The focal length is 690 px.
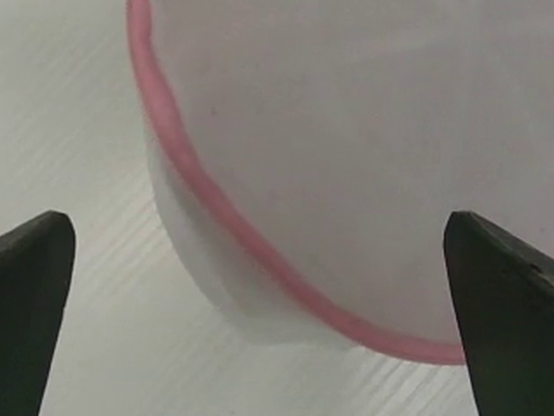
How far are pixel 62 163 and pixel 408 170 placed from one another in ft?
0.505

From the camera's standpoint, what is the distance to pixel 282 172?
15.3cm

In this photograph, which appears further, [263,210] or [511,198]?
[511,198]

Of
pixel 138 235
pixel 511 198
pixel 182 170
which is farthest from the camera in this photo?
pixel 138 235

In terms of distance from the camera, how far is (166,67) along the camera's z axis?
5.88 inches

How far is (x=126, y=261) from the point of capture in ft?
0.876

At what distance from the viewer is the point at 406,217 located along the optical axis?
0.162m

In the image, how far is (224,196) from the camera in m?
0.151

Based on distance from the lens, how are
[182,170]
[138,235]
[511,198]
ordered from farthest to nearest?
[138,235]
[511,198]
[182,170]

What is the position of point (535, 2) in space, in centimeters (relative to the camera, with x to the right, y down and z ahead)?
(7.3, -5.8, 18.7)

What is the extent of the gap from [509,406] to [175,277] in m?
0.169

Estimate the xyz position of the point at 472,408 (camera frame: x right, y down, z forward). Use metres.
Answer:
(0.073, 0.074, 0.263)

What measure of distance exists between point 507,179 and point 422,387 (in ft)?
0.376

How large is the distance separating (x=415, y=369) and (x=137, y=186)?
0.125 m

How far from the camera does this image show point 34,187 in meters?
0.267

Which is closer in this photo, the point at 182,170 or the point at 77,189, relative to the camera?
the point at 182,170

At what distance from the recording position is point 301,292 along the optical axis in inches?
6.19

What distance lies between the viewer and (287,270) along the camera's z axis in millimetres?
155

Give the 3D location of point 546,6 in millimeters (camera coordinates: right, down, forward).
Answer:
(77, -58, 190)

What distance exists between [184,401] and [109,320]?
0.138 ft

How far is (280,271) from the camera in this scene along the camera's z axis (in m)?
0.155

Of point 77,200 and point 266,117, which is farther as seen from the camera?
point 77,200

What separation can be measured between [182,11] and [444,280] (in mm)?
88
